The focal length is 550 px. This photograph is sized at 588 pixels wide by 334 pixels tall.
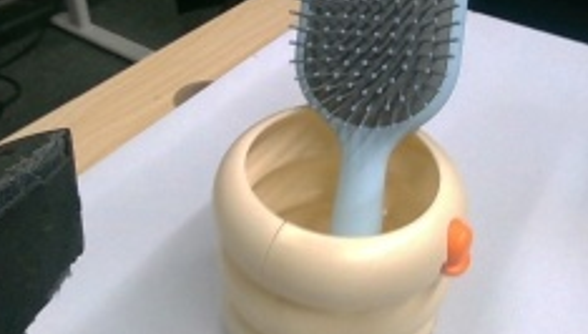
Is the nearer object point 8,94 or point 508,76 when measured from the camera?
point 508,76

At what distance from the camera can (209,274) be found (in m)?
0.304

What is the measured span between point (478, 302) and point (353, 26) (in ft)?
0.546

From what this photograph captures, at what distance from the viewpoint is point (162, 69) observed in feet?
1.600

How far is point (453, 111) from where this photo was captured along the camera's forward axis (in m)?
0.424

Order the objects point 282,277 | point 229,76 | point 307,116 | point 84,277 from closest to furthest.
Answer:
point 282,277
point 307,116
point 84,277
point 229,76

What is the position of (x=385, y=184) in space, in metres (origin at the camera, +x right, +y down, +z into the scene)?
(0.044, 0.008, 0.264)

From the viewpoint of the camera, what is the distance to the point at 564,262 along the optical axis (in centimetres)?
31.8

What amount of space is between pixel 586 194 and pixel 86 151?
34.9 centimetres

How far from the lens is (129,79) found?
47.5 cm

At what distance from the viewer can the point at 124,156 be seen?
37.1 cm

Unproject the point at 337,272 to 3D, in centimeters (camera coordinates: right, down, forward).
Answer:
(1.5, 3.6, 19.3)

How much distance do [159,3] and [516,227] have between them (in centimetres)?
190.8

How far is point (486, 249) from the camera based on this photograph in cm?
32.4

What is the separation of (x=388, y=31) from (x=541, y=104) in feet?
0.880

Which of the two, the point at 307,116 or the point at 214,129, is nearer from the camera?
the point at 307,116

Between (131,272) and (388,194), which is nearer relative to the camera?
(388,194)

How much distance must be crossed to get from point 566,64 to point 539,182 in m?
0.174

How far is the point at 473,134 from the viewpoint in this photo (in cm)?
40.5

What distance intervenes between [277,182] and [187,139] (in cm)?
13.4

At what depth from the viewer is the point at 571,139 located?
1.321 feet

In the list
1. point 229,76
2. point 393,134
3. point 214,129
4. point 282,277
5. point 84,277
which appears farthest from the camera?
point 229,76

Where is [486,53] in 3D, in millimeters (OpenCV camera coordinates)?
(176, -104, 491)
